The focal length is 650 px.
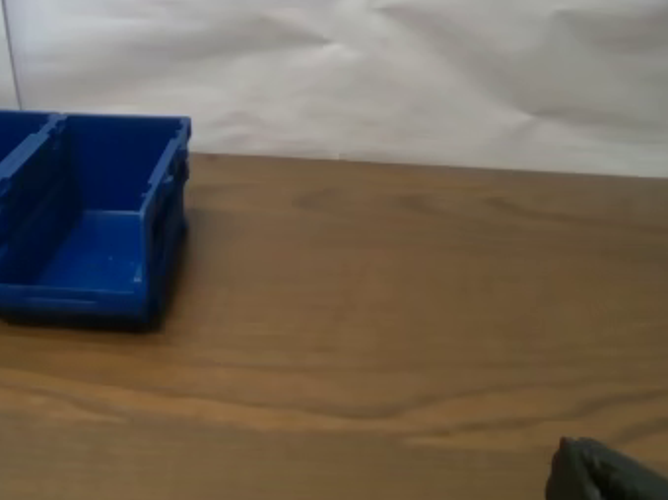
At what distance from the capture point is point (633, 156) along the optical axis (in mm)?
622

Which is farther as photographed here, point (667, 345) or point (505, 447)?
point (667, 345)

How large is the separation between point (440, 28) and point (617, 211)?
0.700 feet

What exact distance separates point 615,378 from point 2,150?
444 millimetres

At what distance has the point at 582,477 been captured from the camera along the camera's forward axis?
0.10 m

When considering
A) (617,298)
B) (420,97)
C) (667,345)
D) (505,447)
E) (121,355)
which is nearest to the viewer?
(505,447)

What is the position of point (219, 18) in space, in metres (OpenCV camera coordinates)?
(-0.099, -0.199, 0.544)

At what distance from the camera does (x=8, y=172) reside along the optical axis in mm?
367

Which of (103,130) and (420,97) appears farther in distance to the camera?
(420,97)

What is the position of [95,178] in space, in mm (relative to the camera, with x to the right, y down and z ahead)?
(-184, -56, 478)

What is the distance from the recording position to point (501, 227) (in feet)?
1.73

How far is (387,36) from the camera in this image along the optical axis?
1.830 feet

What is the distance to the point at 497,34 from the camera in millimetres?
560

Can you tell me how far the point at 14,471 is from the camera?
0.932 ft

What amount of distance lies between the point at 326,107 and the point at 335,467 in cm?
36.5

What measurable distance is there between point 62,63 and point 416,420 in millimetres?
445

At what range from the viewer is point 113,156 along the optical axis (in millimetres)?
472

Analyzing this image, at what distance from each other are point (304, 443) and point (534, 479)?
109 mm

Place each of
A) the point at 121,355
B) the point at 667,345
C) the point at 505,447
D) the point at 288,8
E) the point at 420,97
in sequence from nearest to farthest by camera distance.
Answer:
the point at 505,447 → the point at 121,355 → the point at 667,345 → the point at 288,8 → the point at 420,97

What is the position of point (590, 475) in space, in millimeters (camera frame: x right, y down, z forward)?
(36, 32, 96)

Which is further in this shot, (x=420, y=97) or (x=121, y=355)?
(x=420, y=97)

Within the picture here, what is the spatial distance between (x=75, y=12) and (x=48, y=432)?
0.39 metres

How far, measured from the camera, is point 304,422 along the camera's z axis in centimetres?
33.0
